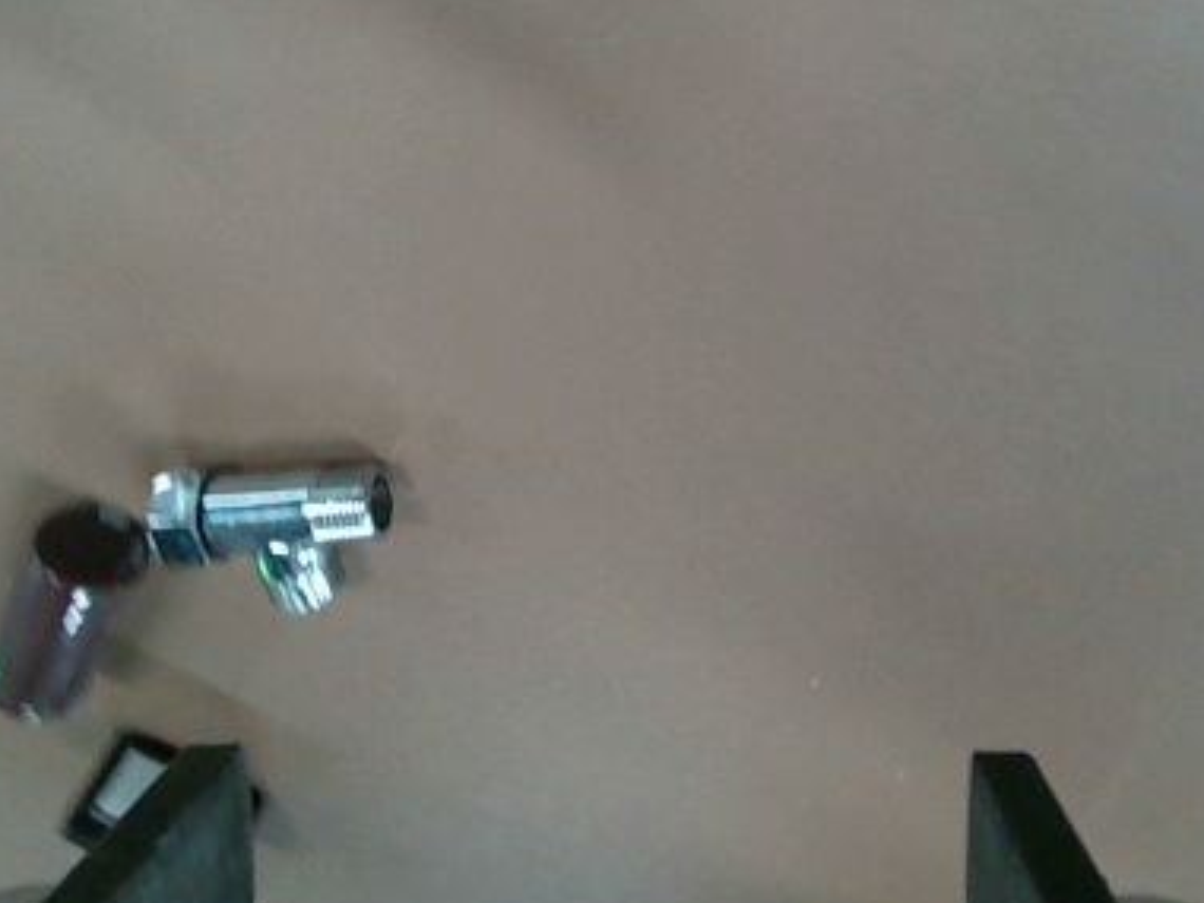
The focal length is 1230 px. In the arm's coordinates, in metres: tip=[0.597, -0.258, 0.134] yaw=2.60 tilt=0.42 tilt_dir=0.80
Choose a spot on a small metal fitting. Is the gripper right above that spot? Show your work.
Small metal fitting: pixel (283, 511)
Where the gripper would land: (699, 337)
Gap right in the picture ≈ -0.104 m
Gap up in the picture ≈ -0.046 m
Picture right, in the arm's axes = (cos(yaw), sin(yaw)) = (cos(2.60), sin(2.60)) = (-0.857, 0.516)
Picture up, in the arm's axes = (-sin(yaw), cos(yaw)) = (-0.516, -0.857)
Move = gap right × picture right + gap up × picture up = -0.104 × (-0.857, 0.516) + (-0.046) × (-0.516, -0.857) = (0.113, -0.014) m
New position = tip + move = (0.597, -0.258) + (0.113, -0.014) = (0.710, -0.272) m
Length of the move = √(0.113² + (-0.014)²) = 0.114 m
Lined up (within 0.02 m)? 0.114 ≥ 0.02, so no
